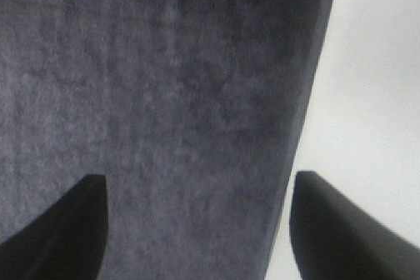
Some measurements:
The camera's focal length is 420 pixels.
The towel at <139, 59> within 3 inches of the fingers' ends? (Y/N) N
